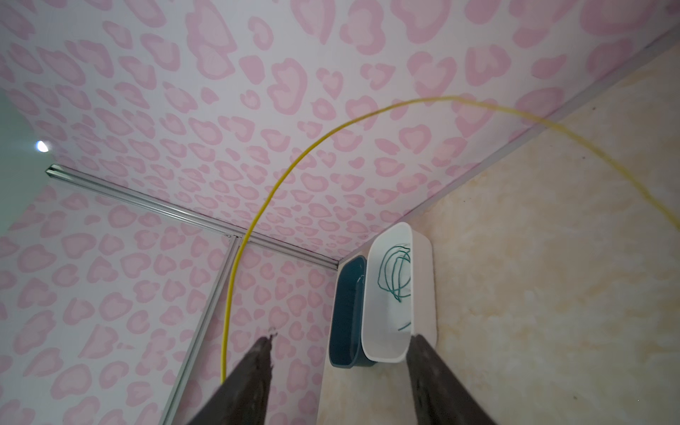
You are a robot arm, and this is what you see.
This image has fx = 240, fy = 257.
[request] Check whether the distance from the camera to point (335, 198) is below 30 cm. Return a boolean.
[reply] false
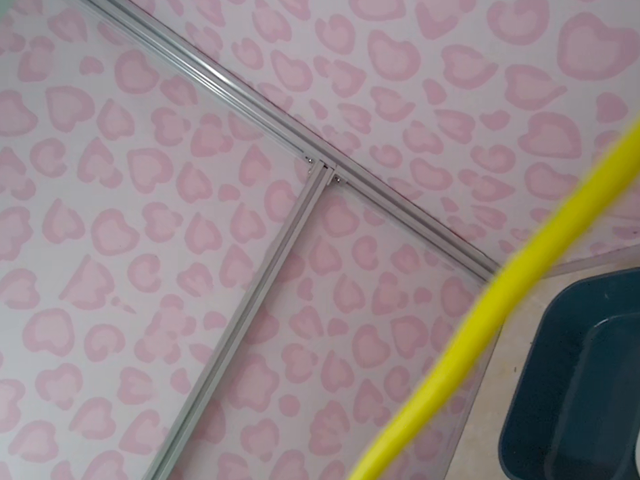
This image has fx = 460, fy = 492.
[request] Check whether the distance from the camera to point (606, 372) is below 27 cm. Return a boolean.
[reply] false
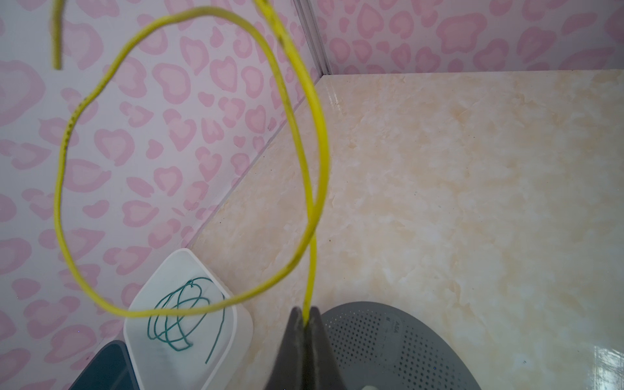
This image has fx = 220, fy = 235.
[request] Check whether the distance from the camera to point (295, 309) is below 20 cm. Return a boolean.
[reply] true
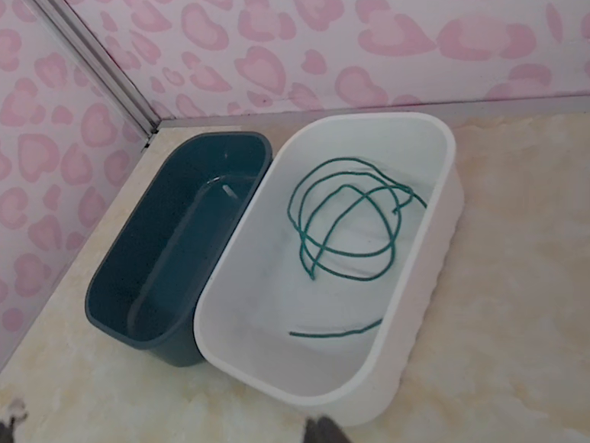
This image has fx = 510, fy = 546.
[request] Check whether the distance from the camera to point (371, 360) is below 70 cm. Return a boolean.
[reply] true
